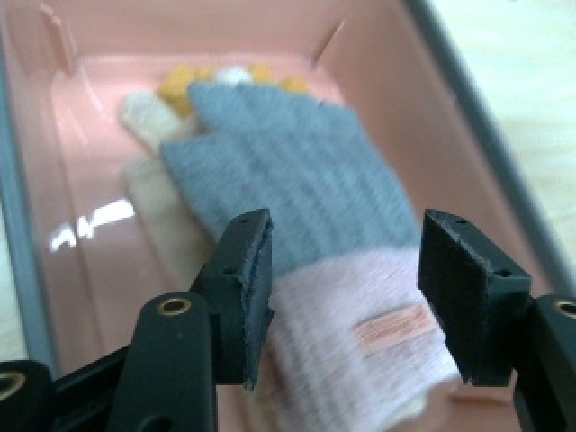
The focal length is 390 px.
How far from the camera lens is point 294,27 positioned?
0.251 meters

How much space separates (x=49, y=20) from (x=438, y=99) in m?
0.192

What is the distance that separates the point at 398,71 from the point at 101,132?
16.8 cm

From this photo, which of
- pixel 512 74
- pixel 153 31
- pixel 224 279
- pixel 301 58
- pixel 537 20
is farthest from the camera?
pixel 537 20

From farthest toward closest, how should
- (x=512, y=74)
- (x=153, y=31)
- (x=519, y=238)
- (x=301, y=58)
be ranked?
(x=512, y=74), (x=301, y=58), (x=153, y=31), (x=519, y=238)

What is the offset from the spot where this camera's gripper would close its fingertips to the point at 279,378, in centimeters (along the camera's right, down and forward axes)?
(-1.9, 4.3, 0.9)

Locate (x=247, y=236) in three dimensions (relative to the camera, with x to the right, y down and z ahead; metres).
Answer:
(-0.008, 0.004, 0.083)

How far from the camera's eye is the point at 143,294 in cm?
18.9

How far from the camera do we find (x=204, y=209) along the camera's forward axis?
5.35 inches

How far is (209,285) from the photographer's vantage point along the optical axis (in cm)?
6.8

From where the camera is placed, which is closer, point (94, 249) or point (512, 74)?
point (94, 249)

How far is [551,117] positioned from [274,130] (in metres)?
0.337

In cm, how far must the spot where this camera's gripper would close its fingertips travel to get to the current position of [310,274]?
1.9

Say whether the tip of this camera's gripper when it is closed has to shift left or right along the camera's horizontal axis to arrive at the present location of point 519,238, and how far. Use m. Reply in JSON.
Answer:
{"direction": "right", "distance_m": 0.093}

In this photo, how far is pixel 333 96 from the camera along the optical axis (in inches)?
10.77

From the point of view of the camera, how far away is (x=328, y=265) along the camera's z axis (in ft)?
0.431

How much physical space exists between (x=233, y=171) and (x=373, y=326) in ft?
0.251

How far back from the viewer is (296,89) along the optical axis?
238 millimetres

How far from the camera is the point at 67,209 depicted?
18.9cm

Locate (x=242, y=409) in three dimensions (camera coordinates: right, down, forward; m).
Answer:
(-0.019, 0.080, 0.162)

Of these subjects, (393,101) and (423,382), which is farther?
(393,101)

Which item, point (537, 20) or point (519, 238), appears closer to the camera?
point (519, 238)

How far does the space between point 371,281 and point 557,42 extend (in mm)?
473

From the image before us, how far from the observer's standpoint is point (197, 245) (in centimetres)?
19.9

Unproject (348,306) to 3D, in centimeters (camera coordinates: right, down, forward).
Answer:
(2.0, 3.0, 13.0)

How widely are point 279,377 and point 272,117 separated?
0.114 m

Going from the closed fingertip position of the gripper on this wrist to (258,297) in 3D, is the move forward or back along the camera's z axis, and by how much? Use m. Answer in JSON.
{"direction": "back", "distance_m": 0.034}
